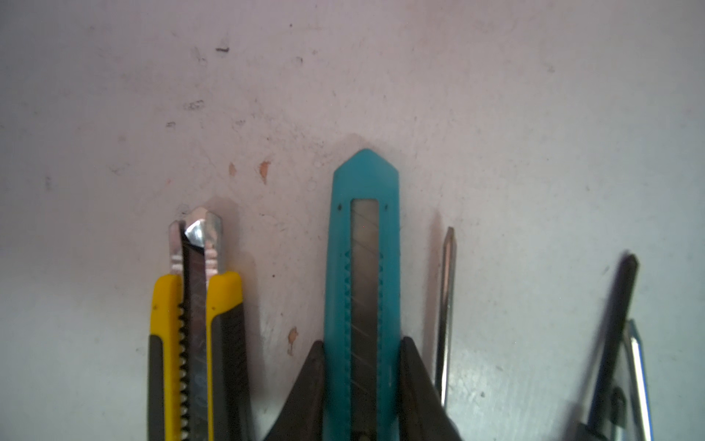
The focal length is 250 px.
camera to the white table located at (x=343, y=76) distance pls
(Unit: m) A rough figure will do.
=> ~0.09 meters.
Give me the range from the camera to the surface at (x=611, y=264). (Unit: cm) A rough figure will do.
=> ~10 centimeters.
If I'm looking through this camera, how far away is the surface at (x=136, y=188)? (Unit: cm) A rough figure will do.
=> ~10 centimeters.
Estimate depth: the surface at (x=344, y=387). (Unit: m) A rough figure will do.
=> ~0.08 meters.
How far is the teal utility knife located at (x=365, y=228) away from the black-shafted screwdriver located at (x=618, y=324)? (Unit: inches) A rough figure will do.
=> ~4 inches.
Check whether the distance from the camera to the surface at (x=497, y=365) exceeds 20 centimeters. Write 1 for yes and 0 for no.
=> 0
